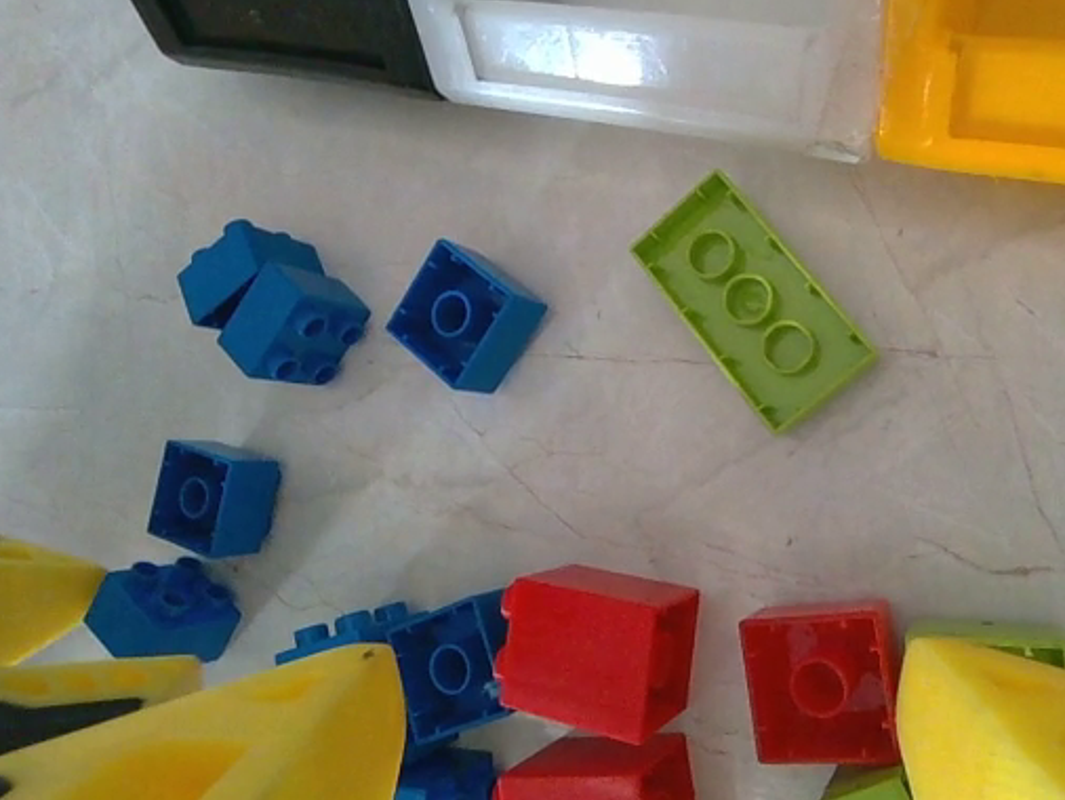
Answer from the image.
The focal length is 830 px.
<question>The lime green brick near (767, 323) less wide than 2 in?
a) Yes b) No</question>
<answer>a</answer>
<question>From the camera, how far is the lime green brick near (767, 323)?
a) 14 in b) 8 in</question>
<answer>b</answer>
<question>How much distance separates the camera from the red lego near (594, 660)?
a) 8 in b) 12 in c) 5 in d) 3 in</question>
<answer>a</answer>
